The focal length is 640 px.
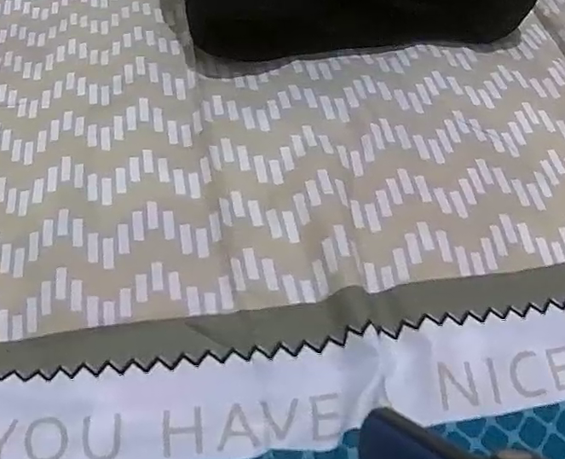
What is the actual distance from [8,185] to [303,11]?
0.18 m

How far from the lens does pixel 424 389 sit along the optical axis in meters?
0.23

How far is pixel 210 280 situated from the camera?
26.1 centimetres

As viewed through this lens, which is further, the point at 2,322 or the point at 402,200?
the point at 402,200

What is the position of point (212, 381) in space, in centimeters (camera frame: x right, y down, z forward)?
(-2.6, 5.7, 23.5)

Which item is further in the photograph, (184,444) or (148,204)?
(148,204)

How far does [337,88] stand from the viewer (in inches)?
13.08

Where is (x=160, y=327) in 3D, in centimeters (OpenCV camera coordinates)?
(-4.8, 3.9, 24.7)

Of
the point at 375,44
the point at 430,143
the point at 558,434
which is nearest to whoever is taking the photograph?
the point at 558,434

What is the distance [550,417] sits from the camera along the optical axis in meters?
0.22

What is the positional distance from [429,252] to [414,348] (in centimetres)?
4.7

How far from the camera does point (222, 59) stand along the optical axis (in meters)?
0.35

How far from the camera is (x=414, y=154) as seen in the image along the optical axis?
12.01 inches

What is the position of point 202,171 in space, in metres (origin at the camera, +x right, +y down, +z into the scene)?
(-0.038, -0.028, 0.299)

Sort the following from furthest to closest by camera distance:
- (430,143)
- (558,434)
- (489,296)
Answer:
1. (430,143)
2. (489,296)
3. (558,434)

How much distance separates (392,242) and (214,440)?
0.11m

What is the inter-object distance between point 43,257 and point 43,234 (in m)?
0.01

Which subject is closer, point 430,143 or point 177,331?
point 177,331

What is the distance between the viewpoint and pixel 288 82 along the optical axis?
337 mm

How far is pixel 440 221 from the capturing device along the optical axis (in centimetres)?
27.9

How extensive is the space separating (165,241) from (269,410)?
3.54 inches

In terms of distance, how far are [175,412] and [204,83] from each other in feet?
0.60

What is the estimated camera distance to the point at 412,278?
0.857 ft
